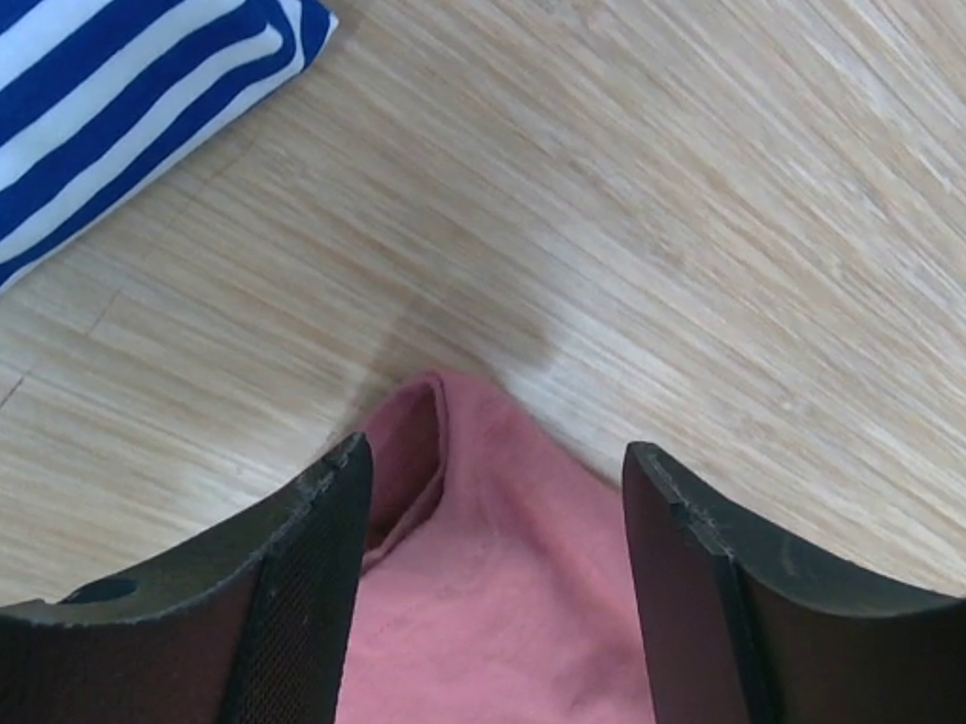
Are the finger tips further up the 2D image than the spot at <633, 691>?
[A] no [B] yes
[B] yes
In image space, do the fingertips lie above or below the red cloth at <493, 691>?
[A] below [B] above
[B] above
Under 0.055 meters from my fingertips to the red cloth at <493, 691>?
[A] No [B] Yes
[A] No
